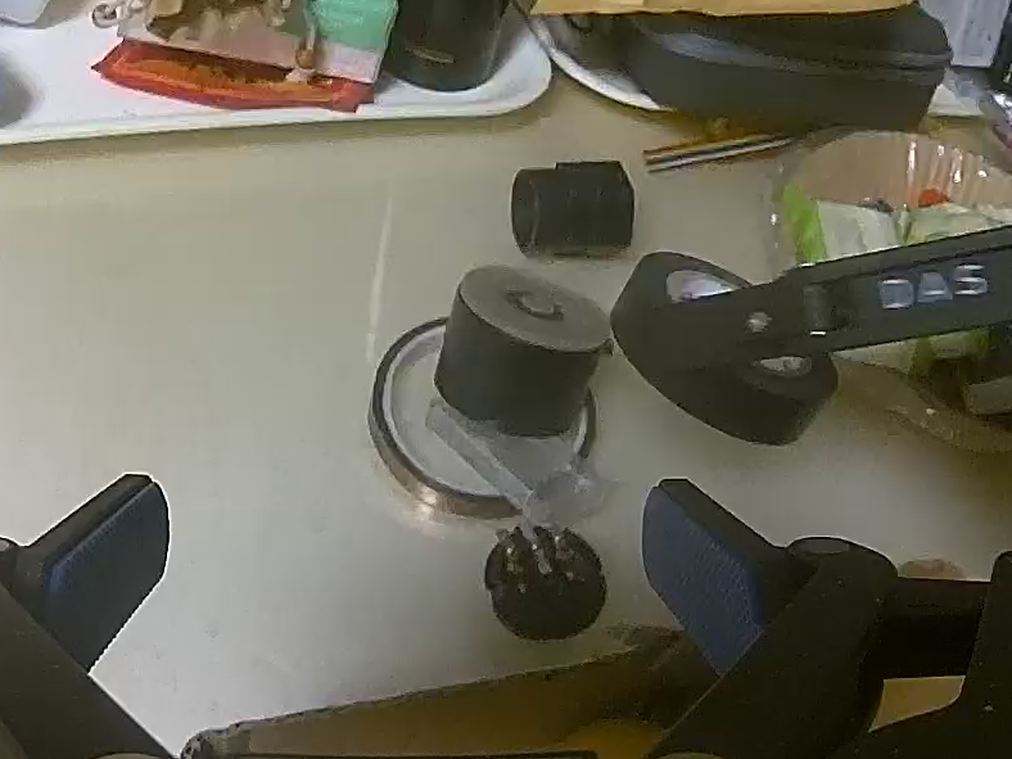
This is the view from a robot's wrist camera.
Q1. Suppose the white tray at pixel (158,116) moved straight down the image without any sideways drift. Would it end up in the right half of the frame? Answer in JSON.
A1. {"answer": "no"}

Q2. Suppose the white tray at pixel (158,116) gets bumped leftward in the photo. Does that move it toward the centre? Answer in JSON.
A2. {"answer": "no"}

